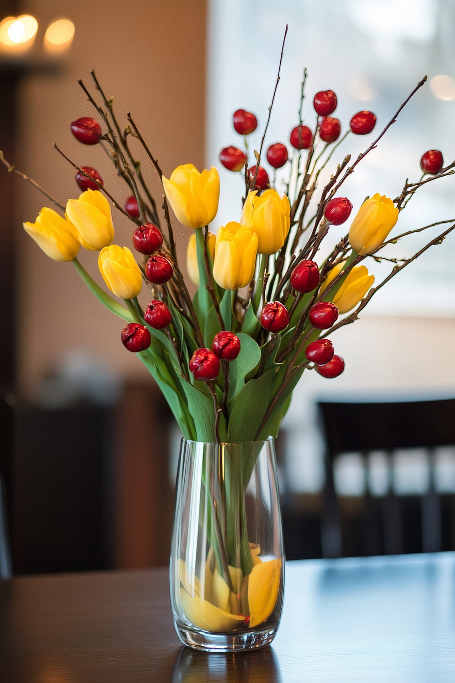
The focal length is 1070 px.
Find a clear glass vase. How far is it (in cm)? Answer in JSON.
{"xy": [227, 547], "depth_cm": 115.6}
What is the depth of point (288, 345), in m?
1.170
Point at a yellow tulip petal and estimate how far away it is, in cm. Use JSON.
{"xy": [263, 590], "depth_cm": 116.4}
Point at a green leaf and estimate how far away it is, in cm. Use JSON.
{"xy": [250, 408], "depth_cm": 117.8}
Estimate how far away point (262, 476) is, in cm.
118.2
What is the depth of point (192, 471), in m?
1.176
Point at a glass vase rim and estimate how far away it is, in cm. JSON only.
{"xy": [228, 442], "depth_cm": 117.6}
